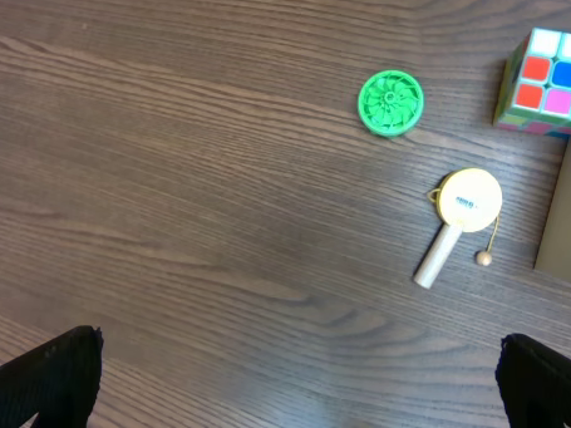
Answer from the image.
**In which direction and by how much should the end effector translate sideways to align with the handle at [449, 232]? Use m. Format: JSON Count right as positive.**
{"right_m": 0.115}

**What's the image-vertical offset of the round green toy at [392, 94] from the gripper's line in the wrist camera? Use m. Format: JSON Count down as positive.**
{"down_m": -0.008}

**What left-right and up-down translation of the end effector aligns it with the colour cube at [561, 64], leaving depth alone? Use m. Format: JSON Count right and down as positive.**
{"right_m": 0.172, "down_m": -0.037}

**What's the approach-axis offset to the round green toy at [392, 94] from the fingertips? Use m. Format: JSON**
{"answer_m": 0.256}

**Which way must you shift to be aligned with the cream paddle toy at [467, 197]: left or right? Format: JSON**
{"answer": "right"}

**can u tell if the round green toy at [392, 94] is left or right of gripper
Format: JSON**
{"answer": "right"}

